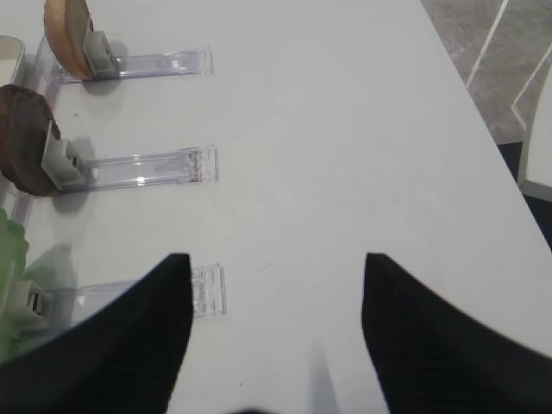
Query: Where along the depth axis is the spot at pixel 244,147, counting from the camera in cm? Round it.
Result: Roughly 41 centimetres.
Query: Can you tell how far the spot at pixel 447,184 is from the camera in cm? Round it.
Result: Roughly 38 centimetres.
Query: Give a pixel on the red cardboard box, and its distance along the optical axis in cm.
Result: I don't see any red cardboard box in this image.
Query: Does this frame include the lettuce?
Result: Yes.
